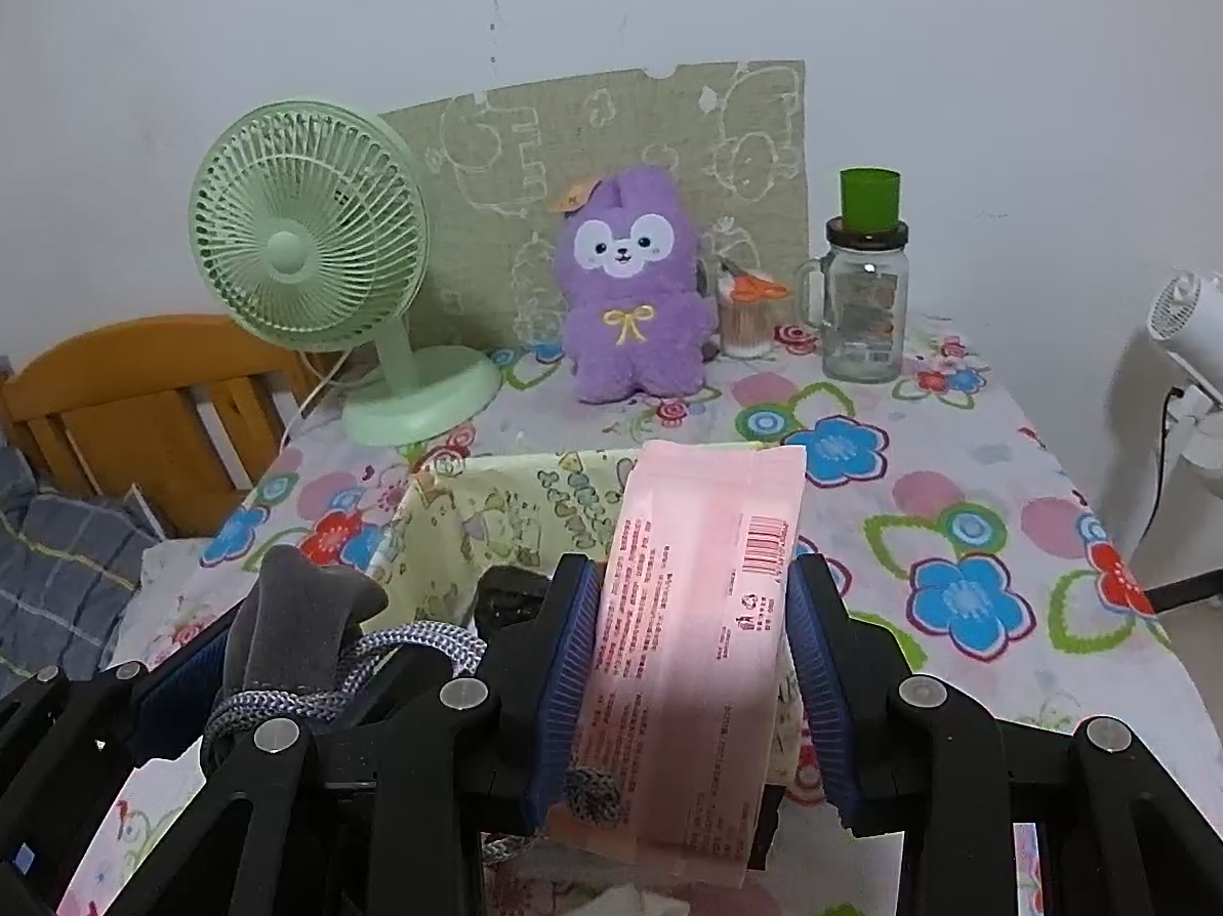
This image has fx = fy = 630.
Next, the distance between the pink packet located at <676, 717> and the green desk fan located at <306, 204>. [cm] Just the number. 43.8
depth of the flowered cloth located at <949, 528>
[cm] Just the number. 39.4
Planning a pinch grasp on the purple plush toy: how wide is it, in cm? Just the number. 11.9
